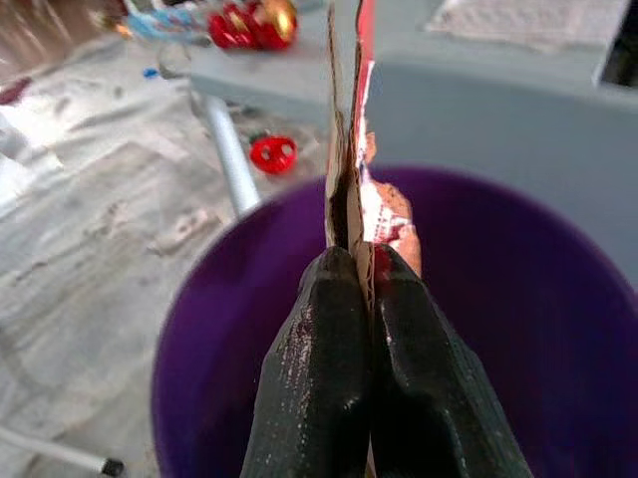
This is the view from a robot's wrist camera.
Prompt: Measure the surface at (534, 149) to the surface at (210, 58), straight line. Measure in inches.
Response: 28.5 in

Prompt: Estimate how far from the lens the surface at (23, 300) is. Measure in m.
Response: 1.113 m

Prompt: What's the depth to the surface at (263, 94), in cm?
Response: 70.7 cm

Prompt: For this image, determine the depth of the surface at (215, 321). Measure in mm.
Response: 295 mm

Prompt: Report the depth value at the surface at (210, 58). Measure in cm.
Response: 83.2 cm

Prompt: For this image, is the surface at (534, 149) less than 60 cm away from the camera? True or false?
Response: True

